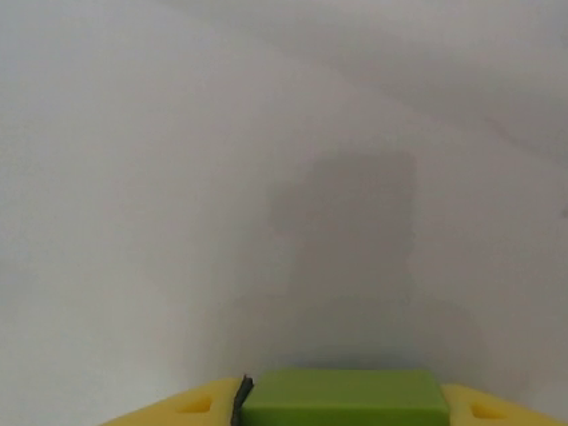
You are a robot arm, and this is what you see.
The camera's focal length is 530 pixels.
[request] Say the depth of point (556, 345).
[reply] 10 centimetres
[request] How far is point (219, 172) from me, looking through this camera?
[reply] 11 centimetres
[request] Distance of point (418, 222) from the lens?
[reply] 10 centimetres
